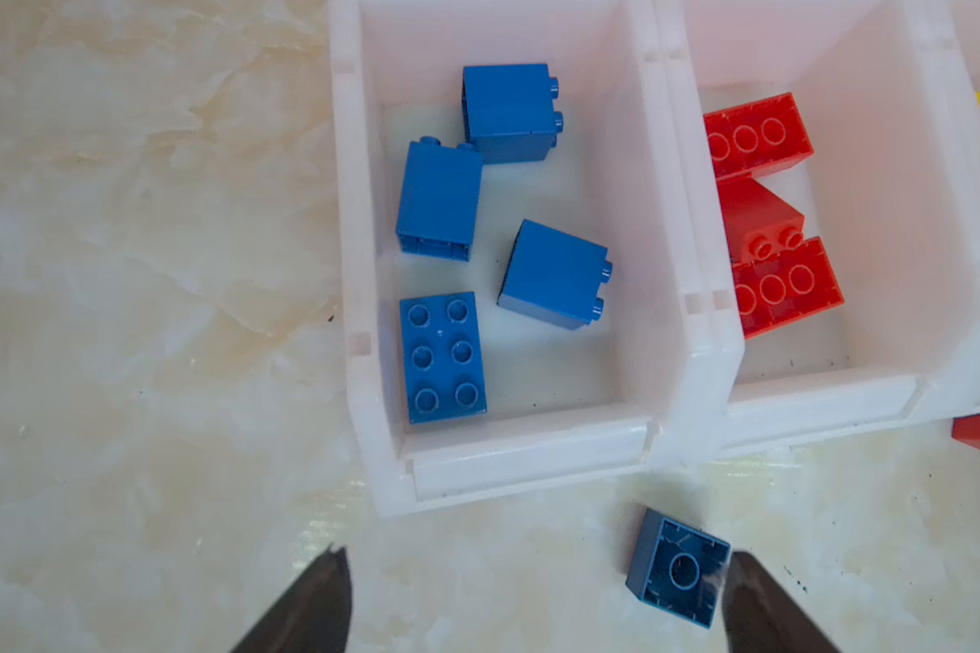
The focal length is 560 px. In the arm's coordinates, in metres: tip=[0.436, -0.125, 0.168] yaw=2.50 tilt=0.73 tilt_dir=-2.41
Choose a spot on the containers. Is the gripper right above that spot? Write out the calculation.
Containers: at (527, 461)
Where the gripper would land: (484, 486)
Offset right in the image ≈ 0.015 m
Offset up in the image ≈ 0.009 m
Image right, in the arm's axes = (cos(yaw), sin(yaw)) = (cos(2.50), sin(2.50)) = (-0.801, 0.598)
Image up, in the arm's axes = (-sin(yaw), cos(yaw)) = (-0.598, -0.801)
Move = offset right × image right + offset up × image up = 0.015 × (-0.801, 0.598) + 0.009 × (-0.598, -0.801) = (-0.017, 0.002) m
Goal = tip + move = (0.436, -0.125) + (-0.017, 0.002) = (0.419, -0.123) m
Distance to move = √((-0.017)² + 0.002²) = 0.017 m
Lined up (within 0.02 m)? 0.017 < 0.02, so yes
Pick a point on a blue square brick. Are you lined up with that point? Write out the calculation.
Blue square brick: at (679, 579)
Where the gripper would land: (484, 486)
Offset right in the image ≈ 0.082 m
Offset up in the image ≈ -0.038 m
Image right, in the arm's axes = (cos(yaw), sin(yaw)) = (cos(2.50), sin(2.50)) = (-0.801, 0.598)
Image up, in the arm's axes = (-sin(yaw), cos(yaw)) = (-0.598, -0.801)
Move = offset right × image right + offset up × image up = 0.082 × (-0.801, 0.598) + (-0.038) × (-0.598, -0.801) = (-0.043, 0.079) m
Goal = tip + move = (0.436, -0.125) + (-0.043, 0.079) = (0.393, -0.046) m
Distance to move = √((-0.043)² + 0.079²) = 0.090 m
Lined up (within 0.02 m)? 0.090 ≥ 0.02, so no
